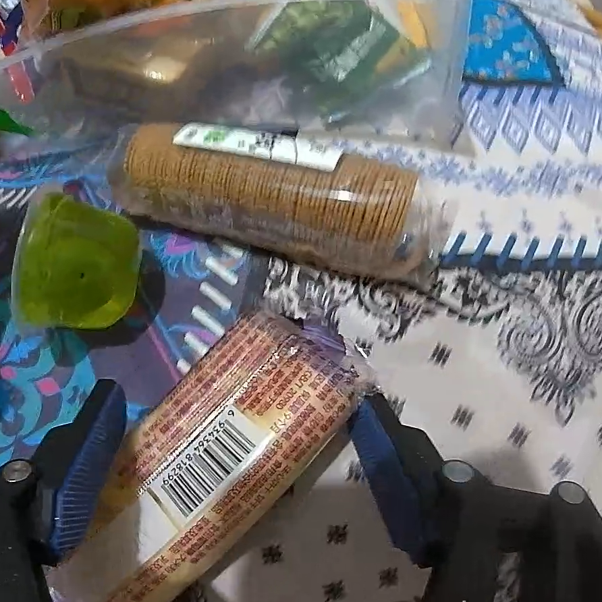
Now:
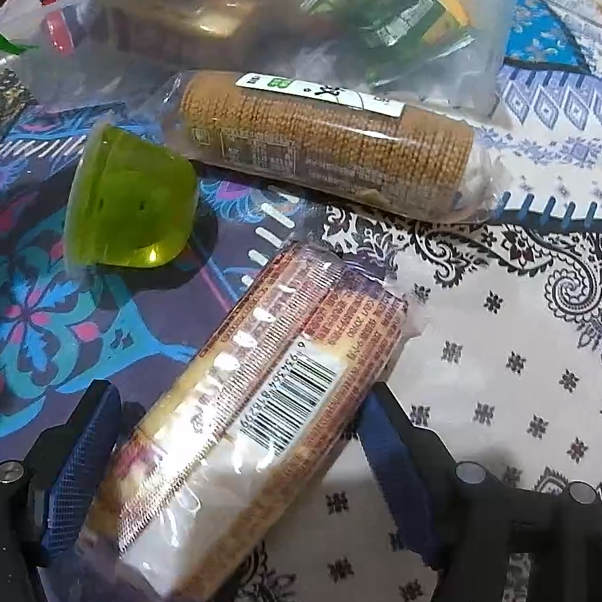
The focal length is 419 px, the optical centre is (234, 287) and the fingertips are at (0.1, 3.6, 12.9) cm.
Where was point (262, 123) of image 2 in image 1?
[199, 180]
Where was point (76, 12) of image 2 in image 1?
[33, 62]
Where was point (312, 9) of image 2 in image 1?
[257, 48]
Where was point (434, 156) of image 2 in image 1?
[371, 210]
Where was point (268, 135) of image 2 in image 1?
[205, 194]
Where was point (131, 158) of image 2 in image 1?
[72, 227]
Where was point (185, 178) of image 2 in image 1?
[127, 241]
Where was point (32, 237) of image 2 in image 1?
[0, 290]
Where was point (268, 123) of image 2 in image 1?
[205, 180]
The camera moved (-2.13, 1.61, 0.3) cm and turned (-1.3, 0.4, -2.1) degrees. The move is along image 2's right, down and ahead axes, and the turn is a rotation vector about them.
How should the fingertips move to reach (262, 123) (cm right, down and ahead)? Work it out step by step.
Match in image 1: (199, 180)
Lens distortion: small
Without the rotation = (199, 180) rotated by (1.3, -0.4, 2.1) degrees = (200, 168)
Parallax in x = 200 - 262 = -62 px
Pixels from centre = 200 - 234 = -34 px
Depth = (focal length * move right - pixels from centre * move ahead) / parallax = (419 * (-2.13) - (-34) * 0.3) / (-62) = (-892.47 - (-10.2)) / (-62) = -882.27 / (-62) = 14.2 cm
Right of the camera ≈ 1.0 cm
Down from the camera ≈ -5.9 cm
Offset = (right, down, depth) - fingertips = (1.0, -5.9, 14.2) - (0.1, 3.6, 12.9) = (0.9, -9.5, 1.3) cm
Between the fingers? no
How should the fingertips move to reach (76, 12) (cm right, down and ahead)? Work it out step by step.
Match in image 1: (33, 62)
Lens distortion: too large to triangulate
Estimated depth ≈ 14.9 cm
Right of the camera ≈ -7.1 cm
Down from the camera ≈ -12.4 cm
Offset = (right, down, depth) - fingertips = (-7.1, -12.4, 14.9) - (0.1, 3.6, 12.9) = (-7.2, -16.0, 2.0) cm
Between the fingers? no
